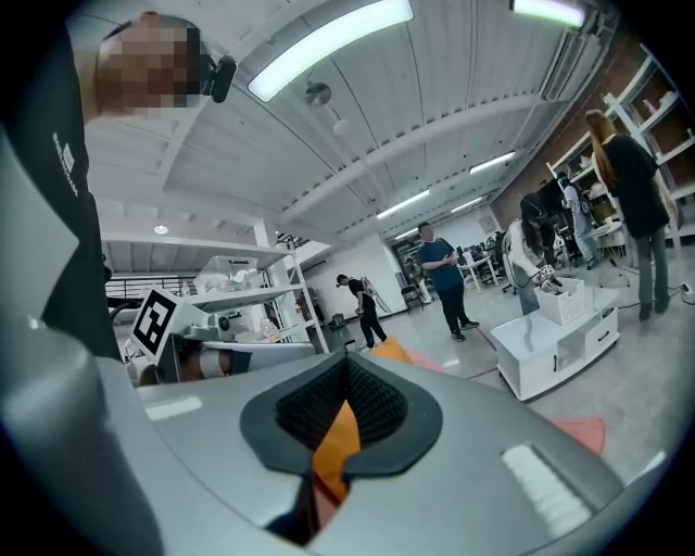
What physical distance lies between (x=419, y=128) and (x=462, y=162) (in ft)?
6.074

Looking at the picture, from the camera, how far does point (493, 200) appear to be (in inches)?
166.66

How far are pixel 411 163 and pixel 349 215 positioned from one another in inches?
69.89

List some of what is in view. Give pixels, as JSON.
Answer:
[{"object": "cushion", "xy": [338, 433]}]

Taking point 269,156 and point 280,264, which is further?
point 280,264

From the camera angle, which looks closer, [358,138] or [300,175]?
[358,138]

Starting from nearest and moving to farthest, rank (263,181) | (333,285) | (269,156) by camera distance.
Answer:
(269,156) → (263,181) → (333,285)

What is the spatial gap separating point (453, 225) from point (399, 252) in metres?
2.183

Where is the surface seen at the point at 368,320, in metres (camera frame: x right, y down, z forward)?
(0.393, 0.939, 3.009)

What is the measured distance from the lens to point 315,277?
549.2 cm

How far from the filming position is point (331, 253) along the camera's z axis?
5.273 meters

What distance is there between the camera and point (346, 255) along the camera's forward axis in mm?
5106

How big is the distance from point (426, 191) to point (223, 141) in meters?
3.267

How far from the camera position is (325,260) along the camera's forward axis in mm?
5351

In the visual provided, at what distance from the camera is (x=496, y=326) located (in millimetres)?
1724

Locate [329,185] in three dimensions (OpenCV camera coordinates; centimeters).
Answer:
(-27.4, -129.2, 230.0)

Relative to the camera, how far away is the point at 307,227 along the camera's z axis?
3477 mm

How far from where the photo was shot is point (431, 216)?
4765 mm
